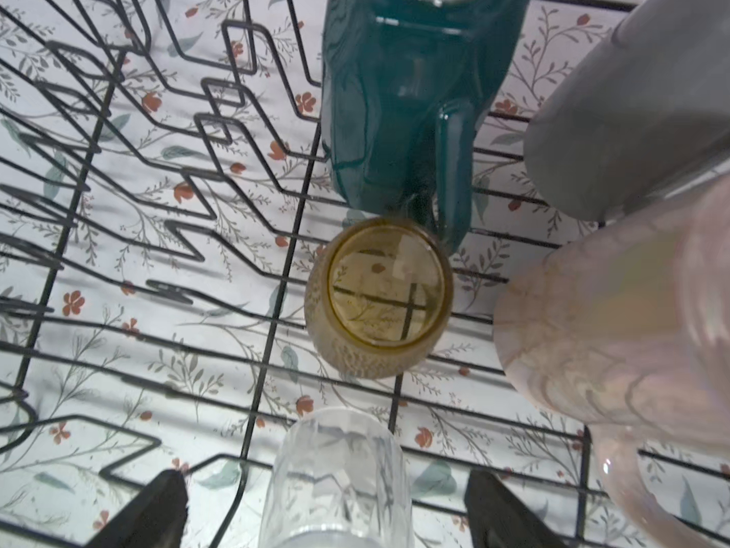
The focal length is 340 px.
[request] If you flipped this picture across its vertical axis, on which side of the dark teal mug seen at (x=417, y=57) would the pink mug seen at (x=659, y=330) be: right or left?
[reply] left
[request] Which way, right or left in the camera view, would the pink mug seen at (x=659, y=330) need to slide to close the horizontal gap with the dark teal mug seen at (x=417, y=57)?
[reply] left
